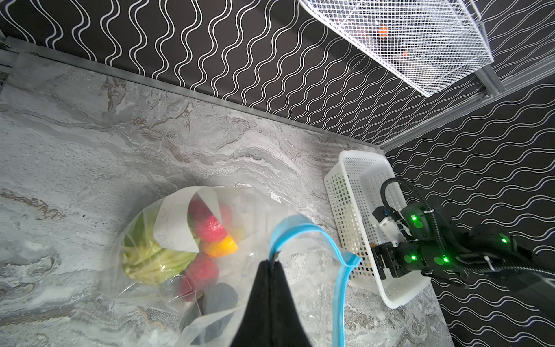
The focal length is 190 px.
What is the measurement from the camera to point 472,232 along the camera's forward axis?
0.358 meters

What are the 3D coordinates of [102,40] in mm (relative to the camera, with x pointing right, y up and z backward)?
(-319, 213, -362)

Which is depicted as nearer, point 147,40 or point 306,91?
point 147,40

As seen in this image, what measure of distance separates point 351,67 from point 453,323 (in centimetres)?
89.3

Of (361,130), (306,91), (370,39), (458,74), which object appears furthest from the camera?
(361,130)

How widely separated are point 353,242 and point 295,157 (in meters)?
0.256

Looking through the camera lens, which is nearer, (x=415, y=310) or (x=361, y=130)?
(x=415, y=310)

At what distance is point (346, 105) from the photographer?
0.645m

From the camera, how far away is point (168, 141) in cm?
38.9

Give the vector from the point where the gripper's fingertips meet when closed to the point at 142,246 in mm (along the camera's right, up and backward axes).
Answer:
(-166, -50, -154)

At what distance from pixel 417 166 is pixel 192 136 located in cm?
90.6

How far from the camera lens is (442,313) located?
2.223ft

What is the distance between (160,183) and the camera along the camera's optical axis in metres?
0.354

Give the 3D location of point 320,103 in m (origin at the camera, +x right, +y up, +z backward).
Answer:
(0.151, 0.173, -0.617)

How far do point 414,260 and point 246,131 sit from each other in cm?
47.6

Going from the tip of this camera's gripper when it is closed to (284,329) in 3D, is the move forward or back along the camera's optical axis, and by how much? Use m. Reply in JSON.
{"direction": "back", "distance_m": 0.035}

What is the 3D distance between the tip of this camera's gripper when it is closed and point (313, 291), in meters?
0.417

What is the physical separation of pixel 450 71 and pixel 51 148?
27.03 inches

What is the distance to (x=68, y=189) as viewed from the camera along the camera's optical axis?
285mm

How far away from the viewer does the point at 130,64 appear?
0.408 meters

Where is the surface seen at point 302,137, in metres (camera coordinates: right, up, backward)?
(0.097, 0.076, -0.624)

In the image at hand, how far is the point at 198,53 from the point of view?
1.363 ft

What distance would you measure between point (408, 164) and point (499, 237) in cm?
60.0

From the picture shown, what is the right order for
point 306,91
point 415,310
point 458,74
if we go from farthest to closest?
point 415,310
point 306,91
point 458,74

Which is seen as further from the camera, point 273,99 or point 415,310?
point 415,310

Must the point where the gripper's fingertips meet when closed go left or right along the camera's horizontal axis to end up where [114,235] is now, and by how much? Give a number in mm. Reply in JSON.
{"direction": "left", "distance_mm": 238}

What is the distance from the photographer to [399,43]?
1.000ft
